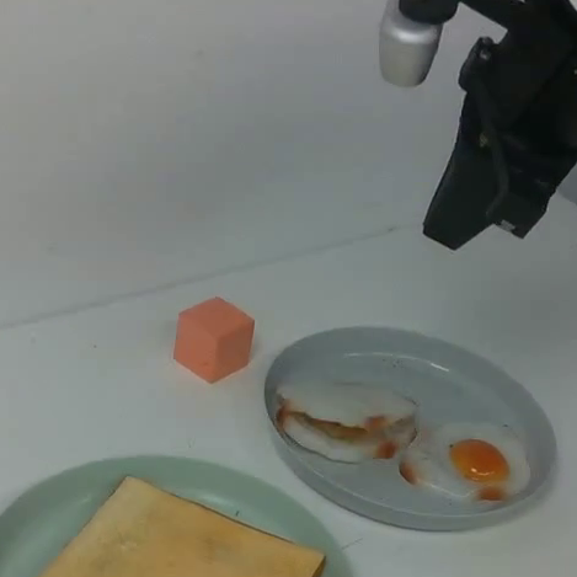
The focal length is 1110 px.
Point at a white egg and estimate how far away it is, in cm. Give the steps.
Pixel: (466, 457)
Endpoints: (400, 462), (528, 462)
Size in the image = 528 - 400 = 128 px
Actual size ~ 8.5 cm
Depth = focal length * actual size / size in the image = 1110 * 8.5 / 128 = 73.7 cm
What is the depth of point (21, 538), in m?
0.578
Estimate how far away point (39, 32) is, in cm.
60.9
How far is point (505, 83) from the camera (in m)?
0.493
